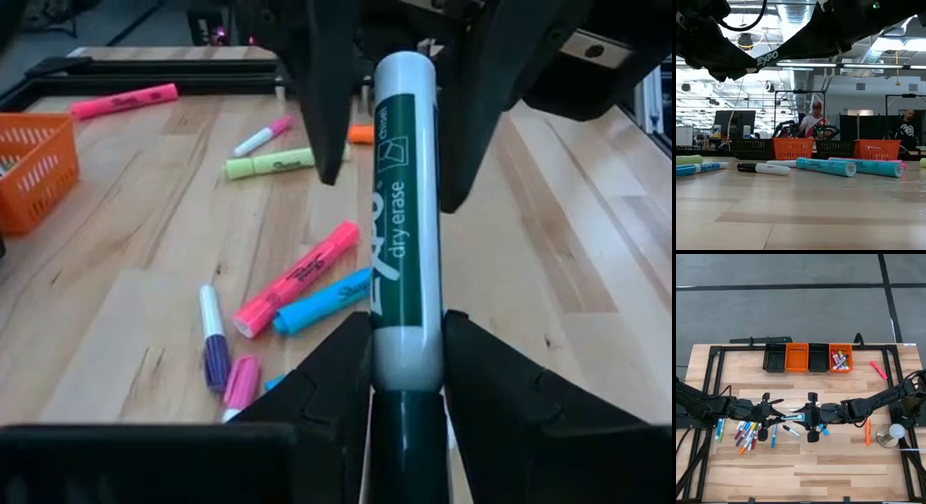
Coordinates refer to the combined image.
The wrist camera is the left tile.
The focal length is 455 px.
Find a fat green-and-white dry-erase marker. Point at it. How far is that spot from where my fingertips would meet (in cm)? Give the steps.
Where the fingertips would meet: pixel (409, 335), depth ≈ 11.0 cm
Fat green-and-white dry-erase marker: pixel (405, 226), depth ≈ 10.6 cm
Ahead = object depth - fingertip depth = 10.6 - 11.0 = -0.4 cm
Right of the fingertips ≈ -0.1 cm
Down from the fingertips ≈ -2.6 cm
Distance = √(ahead² + right² + down²) = √((-0.4)² + (-0.1)² + (-2.6)²) = 2.6 cm
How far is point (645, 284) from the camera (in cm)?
32.6
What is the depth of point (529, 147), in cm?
47.6
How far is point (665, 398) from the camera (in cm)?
25.7
